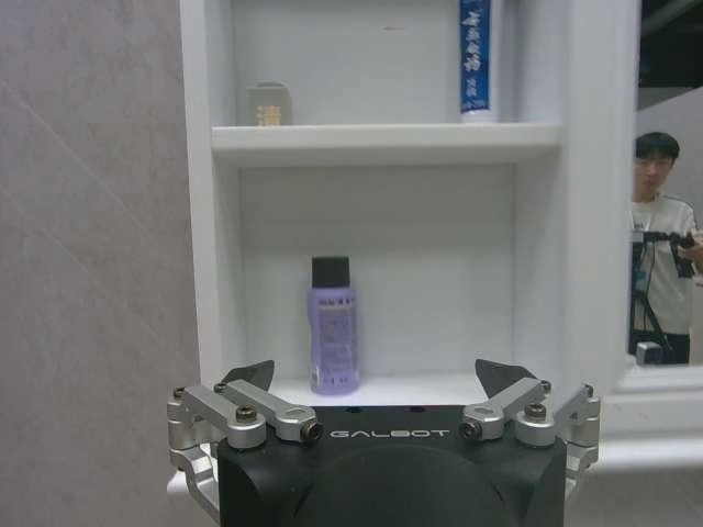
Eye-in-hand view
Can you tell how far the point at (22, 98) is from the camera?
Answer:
13 inches, roughly.
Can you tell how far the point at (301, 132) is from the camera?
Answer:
12 inches, roughly.
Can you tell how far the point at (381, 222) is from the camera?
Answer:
16 inches, roughly.
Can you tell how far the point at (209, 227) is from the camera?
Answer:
11 inches, roughly.
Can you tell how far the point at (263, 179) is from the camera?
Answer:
15 inches, roughly.
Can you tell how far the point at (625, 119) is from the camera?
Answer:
11 inches, roughly.
